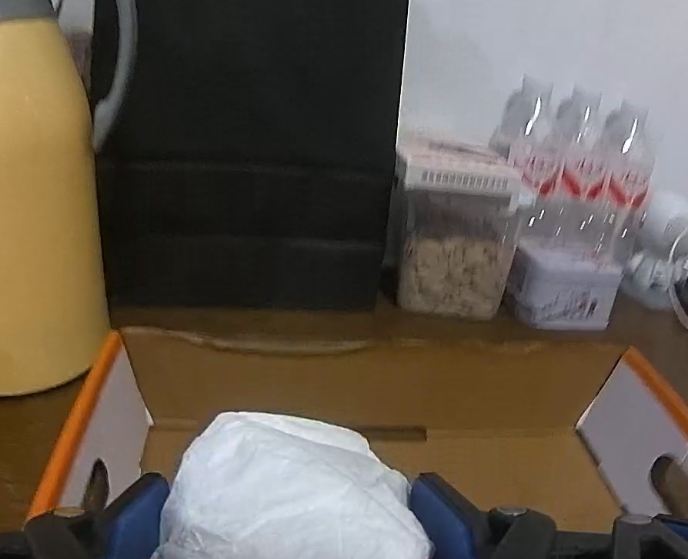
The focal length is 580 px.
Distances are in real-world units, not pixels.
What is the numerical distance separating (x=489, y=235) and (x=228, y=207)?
0.735ft

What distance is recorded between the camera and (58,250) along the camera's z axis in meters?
0.34

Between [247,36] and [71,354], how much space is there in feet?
0.91

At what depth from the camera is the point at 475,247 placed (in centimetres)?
49.7

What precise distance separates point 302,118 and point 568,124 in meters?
0.30

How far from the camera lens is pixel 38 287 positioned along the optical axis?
33.5 cm

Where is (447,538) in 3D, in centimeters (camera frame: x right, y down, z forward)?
(2.3, 5.4, 11.2)

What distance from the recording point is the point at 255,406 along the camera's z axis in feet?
1.11

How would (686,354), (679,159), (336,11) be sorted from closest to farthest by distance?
(336,11)
(686,354)
(679,159)

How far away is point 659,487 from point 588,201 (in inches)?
14.24

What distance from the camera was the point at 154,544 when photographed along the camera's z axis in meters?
0.11

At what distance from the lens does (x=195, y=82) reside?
1.429ft

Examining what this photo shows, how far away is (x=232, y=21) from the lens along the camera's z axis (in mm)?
420

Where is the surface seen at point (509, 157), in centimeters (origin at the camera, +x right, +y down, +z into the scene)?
(16.8, -12.5, 55.6)

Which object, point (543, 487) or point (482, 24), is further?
point (482, 24)

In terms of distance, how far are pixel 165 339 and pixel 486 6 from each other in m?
0.46

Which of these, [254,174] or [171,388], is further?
[254,174]

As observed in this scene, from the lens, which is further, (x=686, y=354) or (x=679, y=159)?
(x=679, y=159)

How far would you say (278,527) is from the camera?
11.2 cm

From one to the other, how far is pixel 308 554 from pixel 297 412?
0.24 metres

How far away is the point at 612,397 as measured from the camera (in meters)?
0.35

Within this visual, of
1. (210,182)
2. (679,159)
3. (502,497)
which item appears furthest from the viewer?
(679,159)

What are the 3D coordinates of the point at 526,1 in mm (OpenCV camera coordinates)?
(195, -295, 533)
